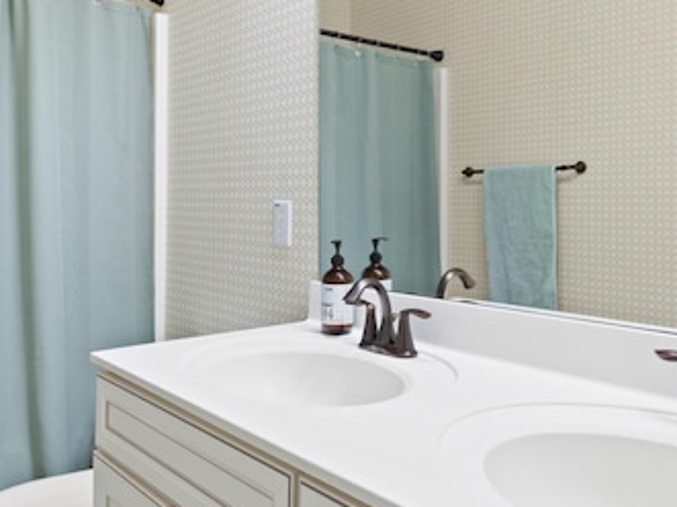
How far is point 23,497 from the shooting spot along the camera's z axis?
175 cm

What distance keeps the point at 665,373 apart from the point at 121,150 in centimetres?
167

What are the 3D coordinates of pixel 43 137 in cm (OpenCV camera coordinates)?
(-85, -34, 192)

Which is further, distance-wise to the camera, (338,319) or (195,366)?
(338,319)

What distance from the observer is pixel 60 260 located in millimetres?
1958

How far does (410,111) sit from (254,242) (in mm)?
594

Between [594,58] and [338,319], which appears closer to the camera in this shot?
[594,58]

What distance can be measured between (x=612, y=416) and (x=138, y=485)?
784 mm

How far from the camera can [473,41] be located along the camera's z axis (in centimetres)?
127

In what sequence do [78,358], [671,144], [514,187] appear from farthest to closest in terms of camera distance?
[78,358]
[514,187]
[671,144]

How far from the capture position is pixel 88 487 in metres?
1.81

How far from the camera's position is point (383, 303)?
4.35 ft

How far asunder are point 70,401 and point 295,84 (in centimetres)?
118

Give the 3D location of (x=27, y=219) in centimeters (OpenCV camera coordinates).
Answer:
(-89, -10, 194)

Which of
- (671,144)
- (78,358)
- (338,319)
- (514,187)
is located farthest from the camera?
(78,358)

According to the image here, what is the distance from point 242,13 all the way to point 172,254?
0.80 meters

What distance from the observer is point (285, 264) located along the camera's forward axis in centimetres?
167

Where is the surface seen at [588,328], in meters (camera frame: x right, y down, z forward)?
(0.41, 0.12, 1.10)

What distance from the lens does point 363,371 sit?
4.15 feet

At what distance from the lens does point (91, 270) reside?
80.2 inches

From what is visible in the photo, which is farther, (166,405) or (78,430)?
(78,430)

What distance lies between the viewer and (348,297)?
1.35 meters

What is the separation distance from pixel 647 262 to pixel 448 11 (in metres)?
0.62
